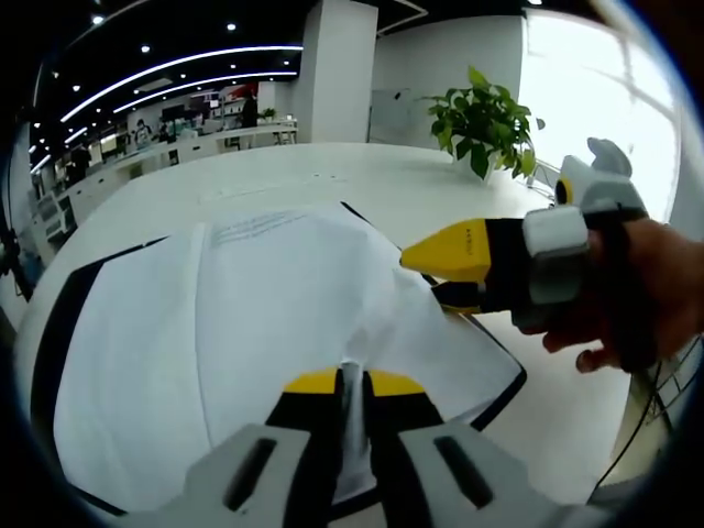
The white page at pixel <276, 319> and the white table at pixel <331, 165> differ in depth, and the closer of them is the white page.
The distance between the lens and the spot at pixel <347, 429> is 3.4 in.
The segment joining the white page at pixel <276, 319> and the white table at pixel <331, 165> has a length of 19.3 in.
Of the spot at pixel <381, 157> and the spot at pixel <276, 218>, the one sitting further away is the spot at pixel <381, 157>.
